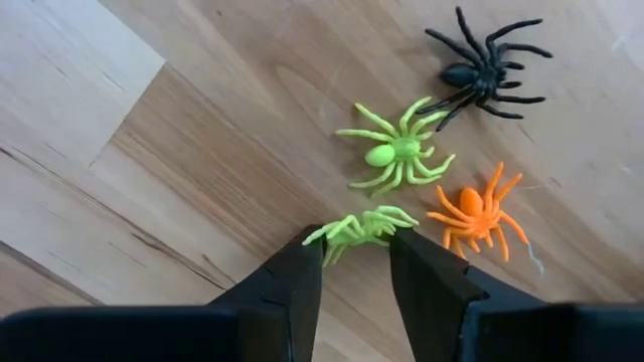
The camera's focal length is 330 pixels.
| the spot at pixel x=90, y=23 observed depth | 3.1 inches |
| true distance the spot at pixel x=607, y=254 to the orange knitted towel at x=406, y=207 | not found |
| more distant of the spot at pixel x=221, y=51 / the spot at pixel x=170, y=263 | the spot at pixel x=170, y=263 |
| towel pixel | towel not found |
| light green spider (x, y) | x=359, y=226 |
